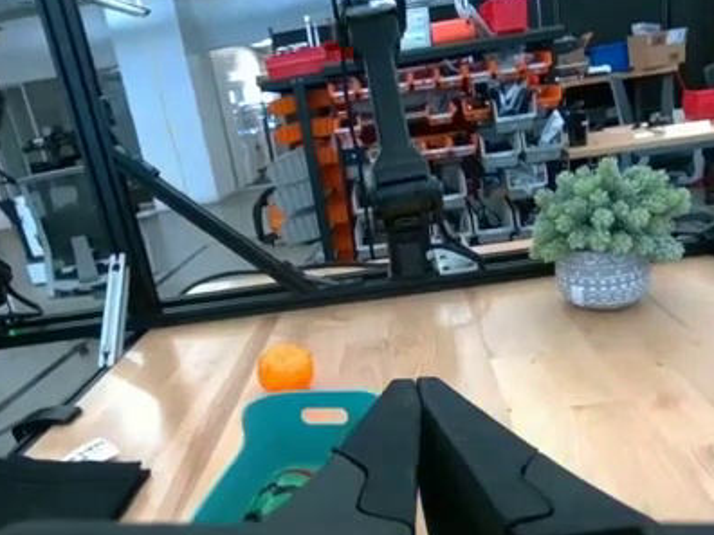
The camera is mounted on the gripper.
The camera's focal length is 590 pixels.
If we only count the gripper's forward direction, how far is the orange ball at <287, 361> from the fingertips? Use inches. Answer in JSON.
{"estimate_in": 14.7}
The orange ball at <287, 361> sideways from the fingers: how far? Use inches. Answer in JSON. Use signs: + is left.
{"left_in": 2.9}
